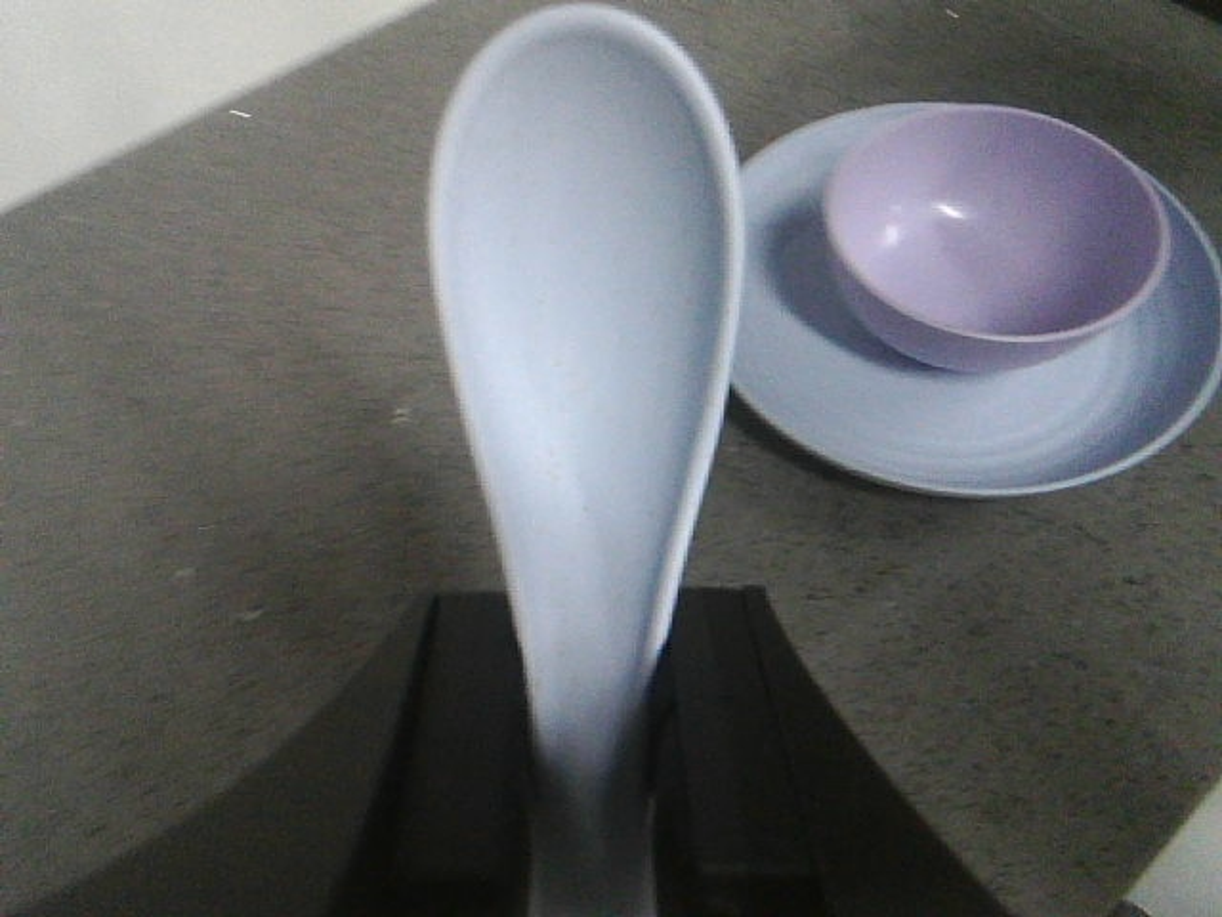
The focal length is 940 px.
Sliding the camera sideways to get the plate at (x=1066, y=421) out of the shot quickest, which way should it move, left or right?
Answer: left
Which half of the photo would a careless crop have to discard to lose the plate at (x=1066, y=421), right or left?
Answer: right
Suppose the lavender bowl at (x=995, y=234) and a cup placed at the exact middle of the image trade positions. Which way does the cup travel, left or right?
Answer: right
